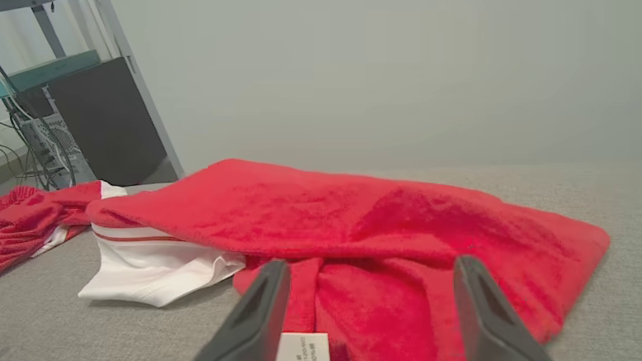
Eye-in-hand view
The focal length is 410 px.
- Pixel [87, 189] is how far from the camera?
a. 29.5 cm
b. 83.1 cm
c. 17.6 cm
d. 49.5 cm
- d.
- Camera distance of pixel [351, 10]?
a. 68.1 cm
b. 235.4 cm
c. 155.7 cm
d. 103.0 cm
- a.
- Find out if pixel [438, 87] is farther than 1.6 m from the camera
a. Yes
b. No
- b.
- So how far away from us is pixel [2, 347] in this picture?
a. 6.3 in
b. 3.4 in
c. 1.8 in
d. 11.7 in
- d.
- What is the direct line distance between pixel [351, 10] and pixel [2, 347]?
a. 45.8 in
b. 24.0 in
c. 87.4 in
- b.
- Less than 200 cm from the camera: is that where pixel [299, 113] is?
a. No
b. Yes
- b.
